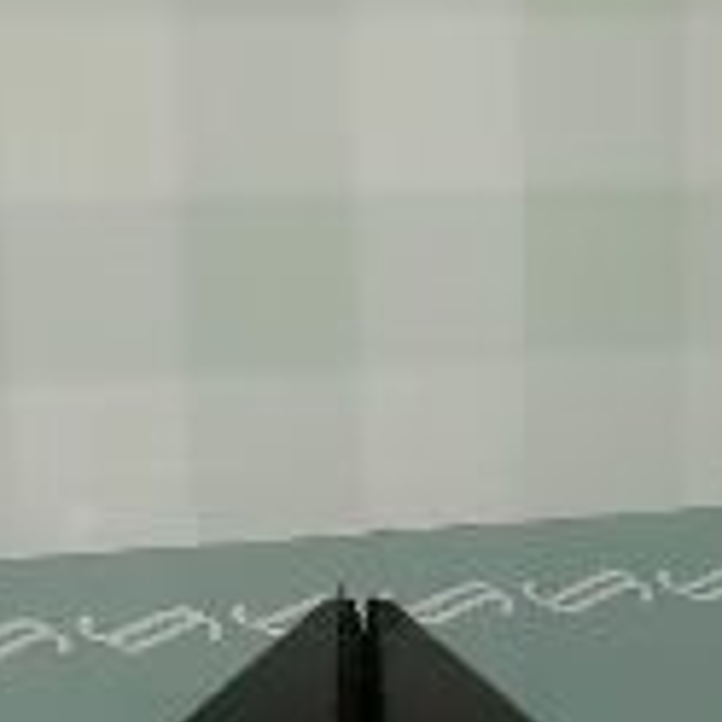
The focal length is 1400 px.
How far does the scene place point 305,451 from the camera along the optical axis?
316 mm

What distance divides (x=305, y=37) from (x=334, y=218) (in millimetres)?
39

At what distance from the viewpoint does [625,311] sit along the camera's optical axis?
0.324m

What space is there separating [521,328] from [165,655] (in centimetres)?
11.0

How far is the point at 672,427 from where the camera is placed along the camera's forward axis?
0.329 metres

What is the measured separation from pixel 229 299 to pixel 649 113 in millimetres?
104

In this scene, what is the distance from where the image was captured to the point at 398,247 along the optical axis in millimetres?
314

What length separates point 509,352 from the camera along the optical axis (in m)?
0.321

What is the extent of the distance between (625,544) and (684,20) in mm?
121

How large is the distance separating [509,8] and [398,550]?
124mm

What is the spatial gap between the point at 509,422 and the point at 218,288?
73 mm

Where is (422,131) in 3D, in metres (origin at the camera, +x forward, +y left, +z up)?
(0.311, -0.014, 0.051)

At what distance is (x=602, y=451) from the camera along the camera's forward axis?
0.327 meters

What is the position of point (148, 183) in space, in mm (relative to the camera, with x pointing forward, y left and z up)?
(304, 46, 38)

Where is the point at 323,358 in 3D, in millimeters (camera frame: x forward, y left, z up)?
(314, 8, 1)

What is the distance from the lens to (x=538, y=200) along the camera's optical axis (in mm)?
318

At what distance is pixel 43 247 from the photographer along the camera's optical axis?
11.89 inches

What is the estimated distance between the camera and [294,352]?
0.313m
